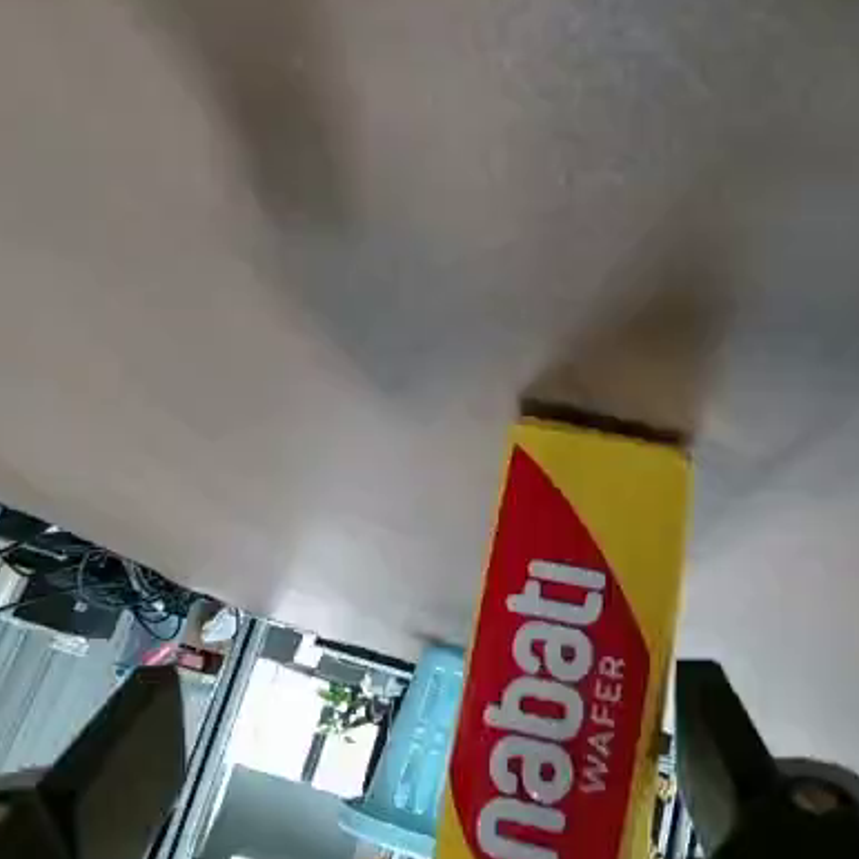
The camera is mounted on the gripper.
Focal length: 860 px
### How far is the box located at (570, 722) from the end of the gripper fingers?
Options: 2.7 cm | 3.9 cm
2.7 cm

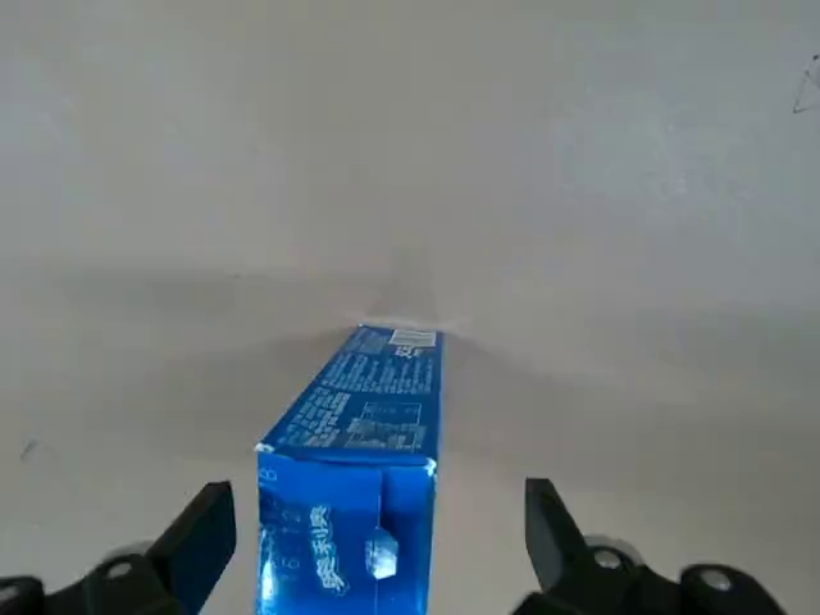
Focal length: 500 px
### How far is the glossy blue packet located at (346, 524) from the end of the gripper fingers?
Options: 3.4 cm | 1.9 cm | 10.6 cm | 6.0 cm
1.9 cm

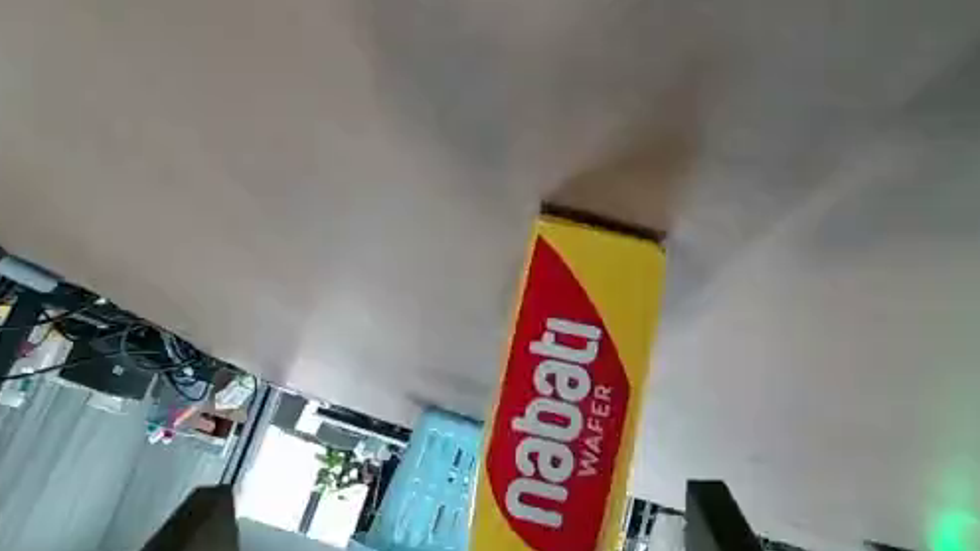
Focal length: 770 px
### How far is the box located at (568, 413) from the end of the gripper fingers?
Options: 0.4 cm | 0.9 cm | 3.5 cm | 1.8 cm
3.5 cm

